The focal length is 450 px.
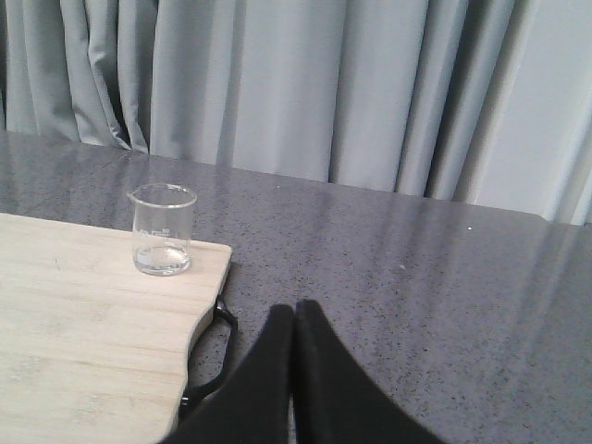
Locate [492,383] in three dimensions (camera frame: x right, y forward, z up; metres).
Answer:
(0.139, 0.328, -0.123)

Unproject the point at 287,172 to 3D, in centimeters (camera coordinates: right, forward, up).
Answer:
(-1.9, 74.3, 6.5)

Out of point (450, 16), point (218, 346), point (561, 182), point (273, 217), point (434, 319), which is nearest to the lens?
point (218, 346)

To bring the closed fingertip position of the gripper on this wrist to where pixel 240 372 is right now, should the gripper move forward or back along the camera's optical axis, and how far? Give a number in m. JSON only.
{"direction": "back", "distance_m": 0.036}

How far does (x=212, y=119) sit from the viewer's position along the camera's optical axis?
73.8cm

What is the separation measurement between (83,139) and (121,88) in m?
0.117

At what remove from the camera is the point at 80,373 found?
0.824ft

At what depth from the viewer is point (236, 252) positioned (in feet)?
1.506

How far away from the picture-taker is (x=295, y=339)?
93mm

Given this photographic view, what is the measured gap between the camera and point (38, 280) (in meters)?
0.329

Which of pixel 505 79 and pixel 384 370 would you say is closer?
pixel 384 370

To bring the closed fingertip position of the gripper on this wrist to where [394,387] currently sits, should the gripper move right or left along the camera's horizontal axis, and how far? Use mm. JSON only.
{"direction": "right", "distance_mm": 64}

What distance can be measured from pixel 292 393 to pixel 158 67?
67.4 centimetres

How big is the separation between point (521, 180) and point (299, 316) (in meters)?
0.723

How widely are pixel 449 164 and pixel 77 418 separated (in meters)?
0.647

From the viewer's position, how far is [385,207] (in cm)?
67.0

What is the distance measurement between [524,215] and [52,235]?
2.205 ft

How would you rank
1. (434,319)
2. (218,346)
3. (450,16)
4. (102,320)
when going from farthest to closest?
(450,16), (434,319), (218,346), (102,320)

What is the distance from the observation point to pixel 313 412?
6.9 cm

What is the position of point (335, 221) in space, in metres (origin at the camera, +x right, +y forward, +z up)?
(0.047, 0.588, -0.012)

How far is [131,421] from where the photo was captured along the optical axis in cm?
22.7

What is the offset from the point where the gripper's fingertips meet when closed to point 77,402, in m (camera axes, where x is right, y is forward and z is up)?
(-0.113, 0.115, -0.065)

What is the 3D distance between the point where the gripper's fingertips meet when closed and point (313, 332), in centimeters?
2.3

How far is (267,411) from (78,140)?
77.9 centimetres

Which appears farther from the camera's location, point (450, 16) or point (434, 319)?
point (450, 16)

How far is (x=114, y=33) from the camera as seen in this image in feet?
2.187

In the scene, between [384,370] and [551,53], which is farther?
[551,53]
